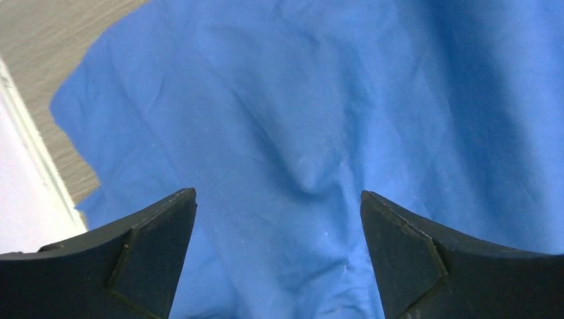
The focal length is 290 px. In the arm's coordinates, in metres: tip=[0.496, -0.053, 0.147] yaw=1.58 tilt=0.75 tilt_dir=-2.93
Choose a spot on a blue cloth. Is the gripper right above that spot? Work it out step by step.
Blue cloth: pixel (281, 104)
Spot straight below the gripper: (301, 165)
Offset right in the image ≈ -0.021 m
Offset up in the image ≈ 0.053 m
Image right, in the arm's axes = (cos(yaw), sin(yaw)) = (cos(1.58), sin(1.58)) = (-0.009, 1.000)
Image up, in the arm's axes = (-sin(yaw), cos(yaw)) = (-1.000, -0.009)
Move = offset right × image right + offset up × image up = -0.021 × (-0.009, 1.000) + 0.053 × (-1.000, -0.009) = (-0.053, -0.021) m
Goal = tip + move = (0.496, -0.053) + (-0.053, -0.021) = (0.443, -0.074) m
Distance to move = √((-0.053)² + (-0.021)²) = 0.057 m
Lined up (within 0.02 m)? 0.057 ≥ 0.02, so no
